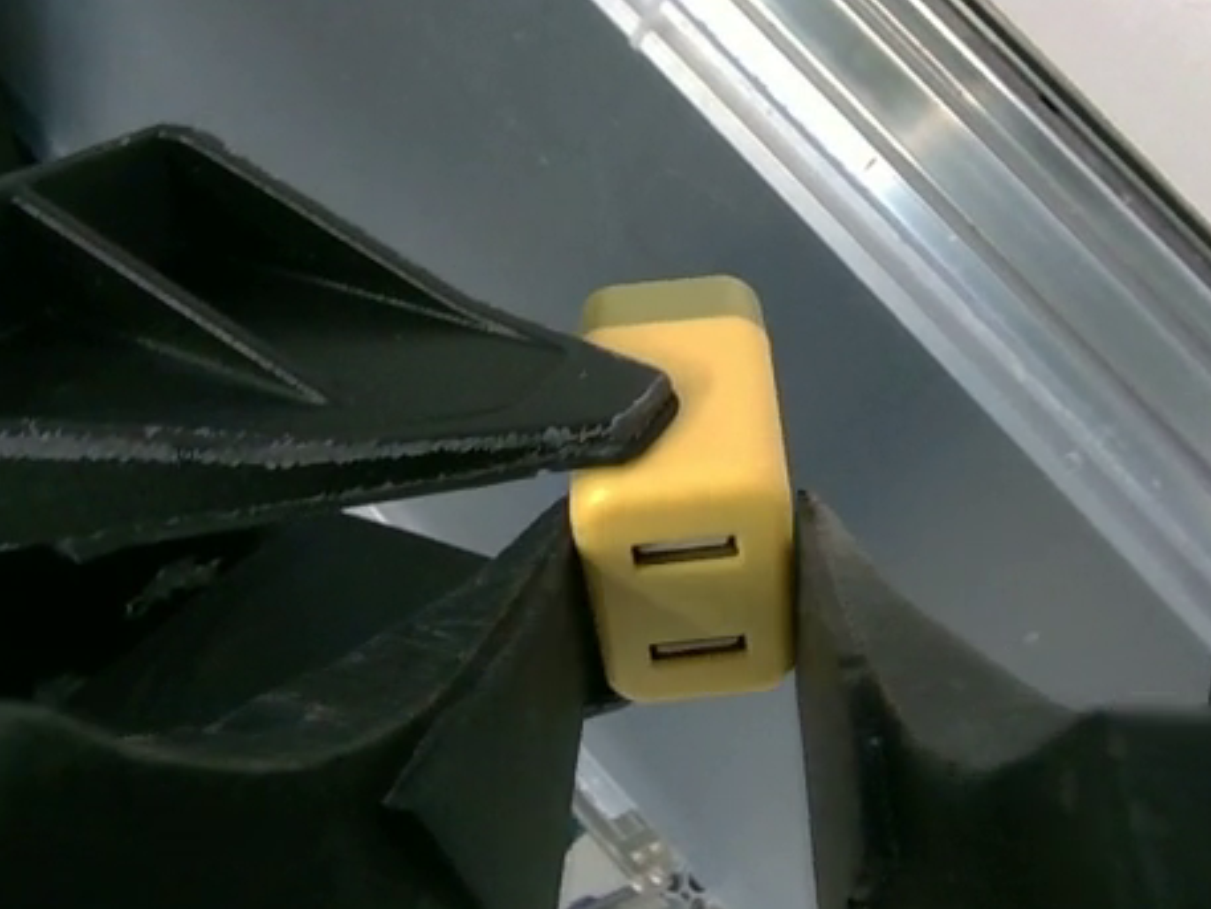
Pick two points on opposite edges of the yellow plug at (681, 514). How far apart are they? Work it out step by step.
Real size ≈ 5.7 cm
Edge pixels: (660, 281), (698, 695)
Size in pixels = sqrt((698 - 660)^2 + (695 - 281)^2) = 416 px
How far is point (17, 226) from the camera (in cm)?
12.2
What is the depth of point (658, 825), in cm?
66.2
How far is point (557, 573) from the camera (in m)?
0.11
